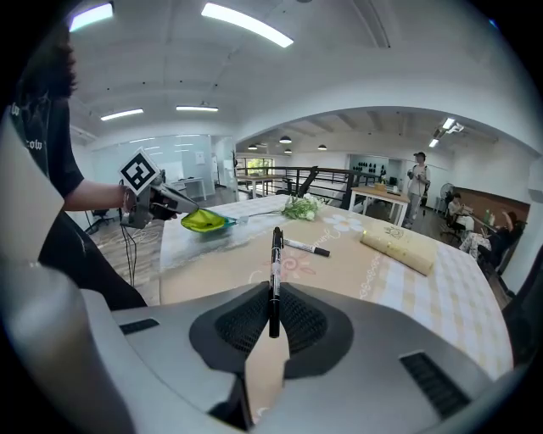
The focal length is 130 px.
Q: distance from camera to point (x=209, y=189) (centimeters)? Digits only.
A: 447.2
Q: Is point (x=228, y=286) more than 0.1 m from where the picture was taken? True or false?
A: true
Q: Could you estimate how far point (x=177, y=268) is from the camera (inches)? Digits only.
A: 9.6
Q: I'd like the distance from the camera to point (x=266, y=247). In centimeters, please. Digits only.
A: 34.0
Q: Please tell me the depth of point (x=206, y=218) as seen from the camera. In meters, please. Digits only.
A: 0.315
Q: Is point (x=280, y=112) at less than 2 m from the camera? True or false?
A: false
